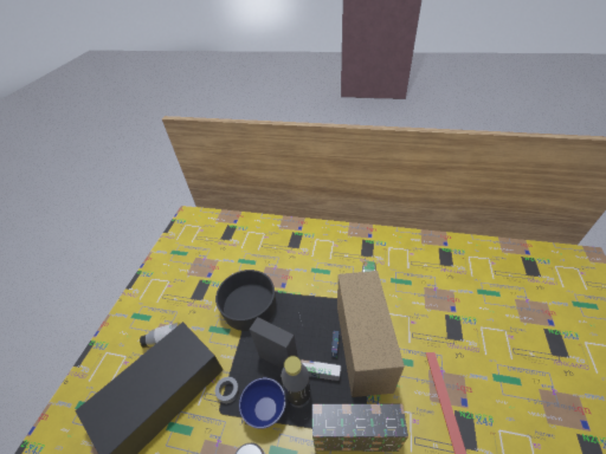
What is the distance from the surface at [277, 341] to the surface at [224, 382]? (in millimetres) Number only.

181

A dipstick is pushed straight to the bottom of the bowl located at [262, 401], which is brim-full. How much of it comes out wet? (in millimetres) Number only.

46

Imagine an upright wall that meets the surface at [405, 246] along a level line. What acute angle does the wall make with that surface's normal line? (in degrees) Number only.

0

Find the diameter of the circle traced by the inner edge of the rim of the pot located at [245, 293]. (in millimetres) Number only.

139

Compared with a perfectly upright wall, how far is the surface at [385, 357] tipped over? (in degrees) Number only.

90

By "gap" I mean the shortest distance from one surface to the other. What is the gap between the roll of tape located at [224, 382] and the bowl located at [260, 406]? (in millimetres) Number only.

30

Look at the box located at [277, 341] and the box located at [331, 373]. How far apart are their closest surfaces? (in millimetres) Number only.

10

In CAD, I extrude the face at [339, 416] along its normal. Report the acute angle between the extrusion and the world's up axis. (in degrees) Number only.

0

